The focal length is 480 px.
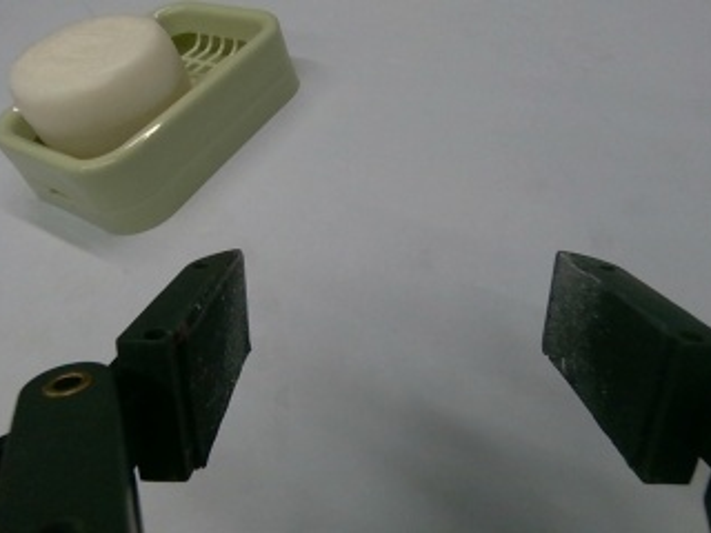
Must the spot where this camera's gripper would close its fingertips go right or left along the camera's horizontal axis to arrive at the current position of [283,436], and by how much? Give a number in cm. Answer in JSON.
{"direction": "left", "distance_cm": 3.0}

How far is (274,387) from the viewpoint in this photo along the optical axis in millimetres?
147

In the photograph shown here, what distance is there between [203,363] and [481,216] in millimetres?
124

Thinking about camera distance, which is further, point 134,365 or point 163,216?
point 163,216

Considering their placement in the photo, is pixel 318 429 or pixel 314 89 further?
pixel 314 89

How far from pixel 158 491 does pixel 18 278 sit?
115 millimetres

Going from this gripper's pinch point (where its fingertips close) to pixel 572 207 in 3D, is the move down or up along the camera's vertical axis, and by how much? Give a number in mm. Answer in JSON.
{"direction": "up", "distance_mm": 27}

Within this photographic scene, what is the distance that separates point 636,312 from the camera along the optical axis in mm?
75

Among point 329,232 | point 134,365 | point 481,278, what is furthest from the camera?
point 329,232

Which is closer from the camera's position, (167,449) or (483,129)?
(167,449)

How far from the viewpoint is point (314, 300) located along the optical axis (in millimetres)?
163

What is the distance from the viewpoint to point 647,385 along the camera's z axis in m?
0.072

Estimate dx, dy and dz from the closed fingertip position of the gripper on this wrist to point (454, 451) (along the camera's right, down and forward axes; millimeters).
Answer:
(17, 43, 15)

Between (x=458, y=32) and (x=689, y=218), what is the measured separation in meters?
0.152

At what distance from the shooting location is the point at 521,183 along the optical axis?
18.1 cm

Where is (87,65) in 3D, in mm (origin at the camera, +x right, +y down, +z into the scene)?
(-100, -75, 180)

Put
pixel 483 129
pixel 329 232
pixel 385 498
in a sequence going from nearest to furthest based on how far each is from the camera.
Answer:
pixel 385 498 → pixel 329 232 → pixel 483 129

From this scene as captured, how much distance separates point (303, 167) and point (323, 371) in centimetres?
9.5

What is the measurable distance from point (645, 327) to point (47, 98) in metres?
0.201

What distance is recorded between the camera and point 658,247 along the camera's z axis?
0.156m

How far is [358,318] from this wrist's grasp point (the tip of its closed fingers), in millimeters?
46

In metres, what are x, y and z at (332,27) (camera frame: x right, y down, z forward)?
(-0.013, -0.137, 0.275)

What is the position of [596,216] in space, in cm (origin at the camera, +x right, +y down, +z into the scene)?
(8.4, -1.7, 16.7)

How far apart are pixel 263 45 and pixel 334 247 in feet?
0.337

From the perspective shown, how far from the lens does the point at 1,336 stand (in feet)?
0.573

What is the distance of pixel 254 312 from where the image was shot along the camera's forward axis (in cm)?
16.4

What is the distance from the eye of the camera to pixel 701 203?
0.537 feet
